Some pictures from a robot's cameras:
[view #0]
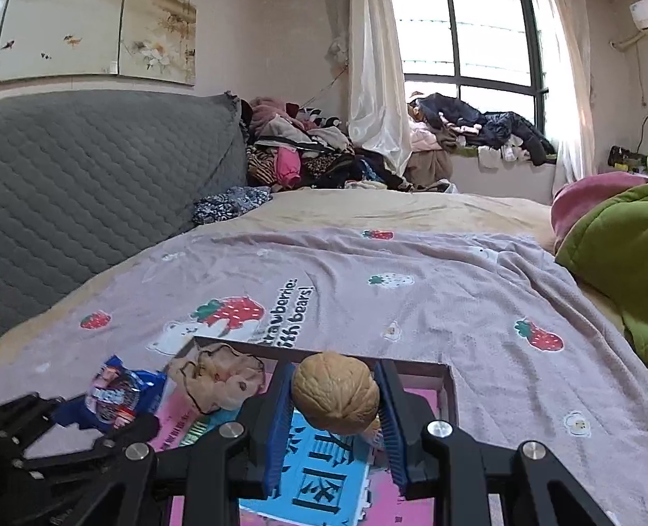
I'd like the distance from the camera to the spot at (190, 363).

Maybe 0.9 feet.

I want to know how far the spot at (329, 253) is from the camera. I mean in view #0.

Estimated at 2.2 feet.

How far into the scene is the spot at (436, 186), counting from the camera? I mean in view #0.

6.9 feet, roughly.

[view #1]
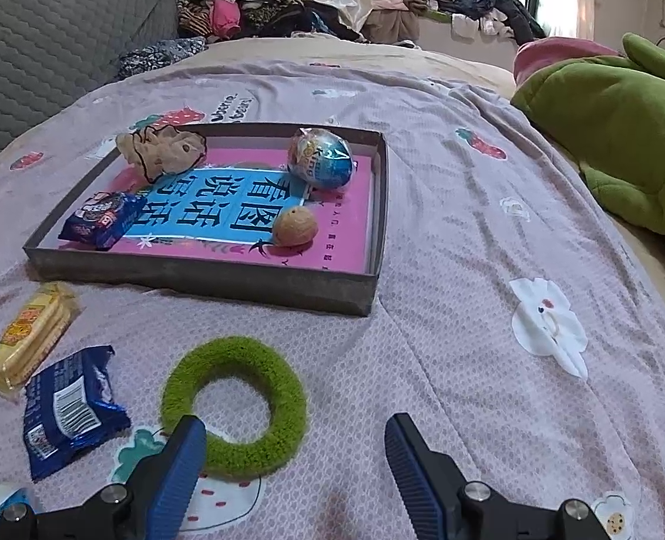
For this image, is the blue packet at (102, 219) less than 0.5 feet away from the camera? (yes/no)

No

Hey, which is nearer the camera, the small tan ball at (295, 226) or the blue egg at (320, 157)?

The small tan ball sits closer.

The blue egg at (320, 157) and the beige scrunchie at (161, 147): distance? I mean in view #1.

~0.5 feet

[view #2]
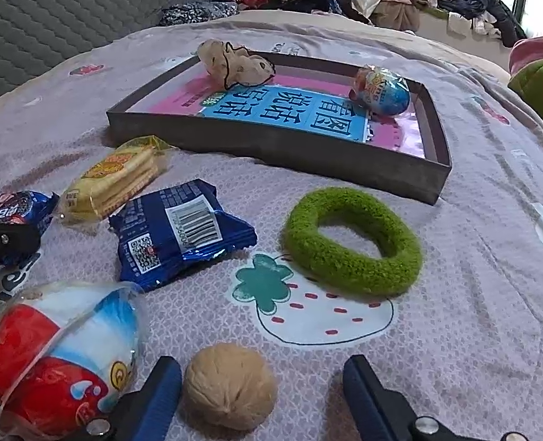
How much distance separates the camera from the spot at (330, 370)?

It's roughly 0.4 feet from the lens.

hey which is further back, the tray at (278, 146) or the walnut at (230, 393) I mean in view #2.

I'd go with the tray.

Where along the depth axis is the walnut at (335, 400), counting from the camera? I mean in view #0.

The walnut at (335, 400) sits about 0.3 feet away.

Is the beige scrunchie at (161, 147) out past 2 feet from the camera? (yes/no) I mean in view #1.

No

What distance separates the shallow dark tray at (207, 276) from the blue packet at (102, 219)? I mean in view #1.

The distance is about 0.4 feet.

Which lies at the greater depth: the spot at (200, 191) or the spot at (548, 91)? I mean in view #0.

The spot at (548, 91) is deeper.

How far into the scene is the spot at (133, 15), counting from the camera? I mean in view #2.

That's 3.1 feet.

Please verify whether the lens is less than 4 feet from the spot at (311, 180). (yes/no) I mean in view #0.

No

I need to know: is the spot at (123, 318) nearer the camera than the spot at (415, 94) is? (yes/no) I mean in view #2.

Yes

